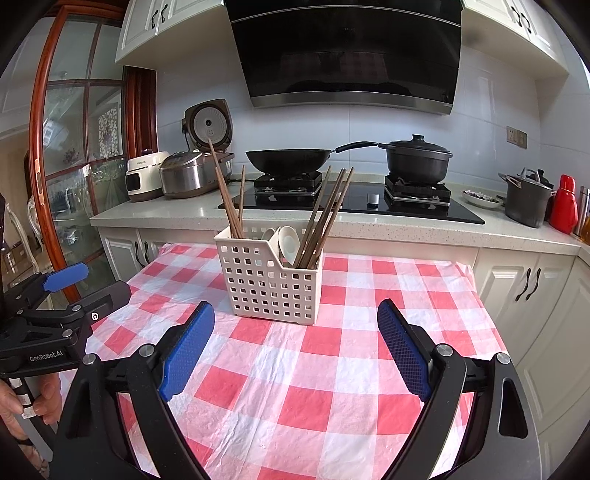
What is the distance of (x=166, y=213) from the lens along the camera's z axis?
2.157 ft

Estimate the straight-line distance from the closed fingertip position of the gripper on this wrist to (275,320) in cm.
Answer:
24.7

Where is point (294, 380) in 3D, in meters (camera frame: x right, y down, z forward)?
(-0.002, 0.172, 0.252)

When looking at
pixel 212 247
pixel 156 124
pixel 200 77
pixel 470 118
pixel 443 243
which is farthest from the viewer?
pixel 156 124

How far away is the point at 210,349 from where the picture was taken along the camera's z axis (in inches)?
11.67

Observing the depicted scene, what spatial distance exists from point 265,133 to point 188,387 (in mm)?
1073

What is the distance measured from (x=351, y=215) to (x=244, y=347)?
1.280 feet

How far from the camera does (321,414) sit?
0.676 ft

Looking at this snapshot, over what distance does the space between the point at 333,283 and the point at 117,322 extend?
45.0 centimetres

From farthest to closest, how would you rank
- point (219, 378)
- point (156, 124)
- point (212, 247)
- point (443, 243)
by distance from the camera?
point (156, 124) > point (212, 247) > point (443, 243) > point (219, 378)

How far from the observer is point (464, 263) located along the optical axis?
1.599 feet

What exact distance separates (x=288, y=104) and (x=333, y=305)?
0.869 metres

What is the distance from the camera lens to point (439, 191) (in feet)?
2.012

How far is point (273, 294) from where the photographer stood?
33.0 centimetres

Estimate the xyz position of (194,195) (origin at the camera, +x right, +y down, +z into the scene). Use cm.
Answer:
(-41.1, -19.8, 83.9)

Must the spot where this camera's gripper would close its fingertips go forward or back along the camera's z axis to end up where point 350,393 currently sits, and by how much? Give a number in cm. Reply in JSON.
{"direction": "forward", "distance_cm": 10.0}

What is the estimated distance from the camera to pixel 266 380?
0.252m

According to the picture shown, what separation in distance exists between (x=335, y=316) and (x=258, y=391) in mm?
179

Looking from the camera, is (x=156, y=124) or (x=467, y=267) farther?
(x=156, y=124)

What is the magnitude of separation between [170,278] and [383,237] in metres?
0.508

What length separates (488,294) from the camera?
20.05 inches

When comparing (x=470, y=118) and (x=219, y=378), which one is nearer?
(x=219, y=378)

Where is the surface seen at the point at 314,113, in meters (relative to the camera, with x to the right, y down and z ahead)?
(0.085, -0.604, 0.930)

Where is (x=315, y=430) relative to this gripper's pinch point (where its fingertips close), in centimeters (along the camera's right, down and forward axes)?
(1.9, 16.6, 5.7)

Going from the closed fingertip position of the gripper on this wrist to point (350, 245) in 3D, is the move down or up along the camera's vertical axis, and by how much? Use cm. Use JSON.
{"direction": "up", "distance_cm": 3.4}

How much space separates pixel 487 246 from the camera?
43.5cm

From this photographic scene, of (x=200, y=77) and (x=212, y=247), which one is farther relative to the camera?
(x=200, y=77)
